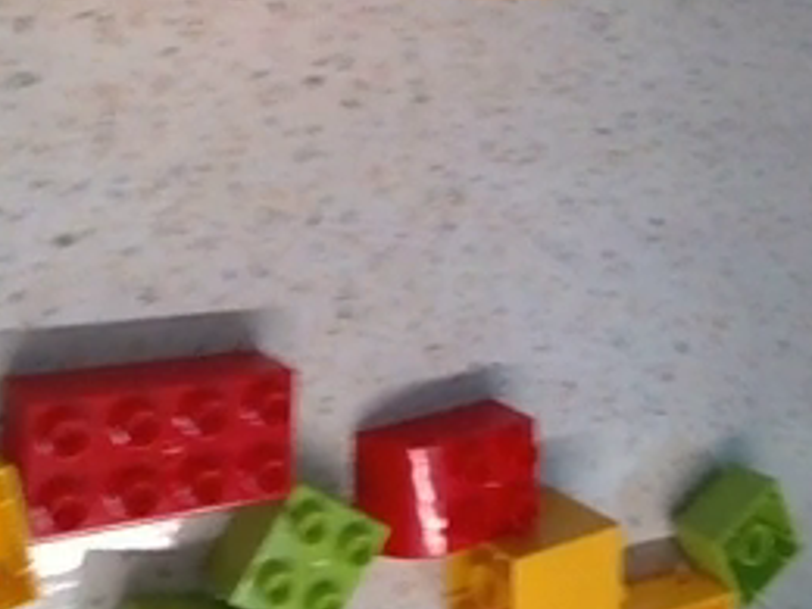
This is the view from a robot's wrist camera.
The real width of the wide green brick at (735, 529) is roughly 4.0 centimetres.
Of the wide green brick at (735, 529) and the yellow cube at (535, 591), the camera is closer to the yellow cube.
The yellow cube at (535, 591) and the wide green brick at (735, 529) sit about 9.5 centimetres from each other.
